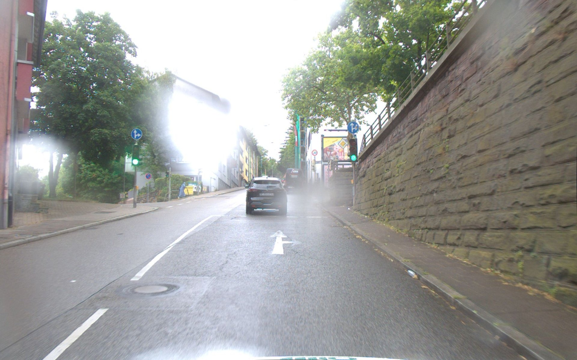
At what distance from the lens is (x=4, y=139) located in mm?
14972

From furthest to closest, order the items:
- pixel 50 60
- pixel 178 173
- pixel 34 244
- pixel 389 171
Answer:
pixel 178 173, pixel 50 60, pixel 389 171, pixel 34 244

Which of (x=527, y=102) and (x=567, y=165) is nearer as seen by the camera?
(x=567, y=165)

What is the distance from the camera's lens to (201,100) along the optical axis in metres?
58.2

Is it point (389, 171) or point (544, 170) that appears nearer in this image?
point (544, 170)

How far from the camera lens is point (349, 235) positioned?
1389 cm

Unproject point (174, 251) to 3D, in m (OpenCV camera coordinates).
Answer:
(-2.54, 1.52, 10.37)

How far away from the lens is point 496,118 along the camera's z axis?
8675 millimetres

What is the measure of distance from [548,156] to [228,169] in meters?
71.5

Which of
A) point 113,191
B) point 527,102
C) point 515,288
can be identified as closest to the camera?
point 515,288

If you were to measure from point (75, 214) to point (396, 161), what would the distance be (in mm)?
13768

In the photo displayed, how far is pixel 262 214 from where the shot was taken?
20692 millimetres

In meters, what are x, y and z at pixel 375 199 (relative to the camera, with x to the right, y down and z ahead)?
(3.10, 0.79, 18.28)

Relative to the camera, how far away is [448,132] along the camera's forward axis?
11.2m

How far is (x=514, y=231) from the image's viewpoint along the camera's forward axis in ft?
24.0

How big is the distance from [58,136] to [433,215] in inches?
1187

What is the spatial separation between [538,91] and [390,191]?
8744 millimetres

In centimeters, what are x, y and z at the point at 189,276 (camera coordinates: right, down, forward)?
(-166, 152, 778)

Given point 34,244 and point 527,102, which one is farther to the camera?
point 34,244

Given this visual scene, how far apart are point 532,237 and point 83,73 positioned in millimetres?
28991

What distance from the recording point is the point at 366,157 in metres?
22.5

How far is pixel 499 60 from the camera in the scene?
8.72 metres

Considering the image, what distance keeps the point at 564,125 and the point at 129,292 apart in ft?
20.7
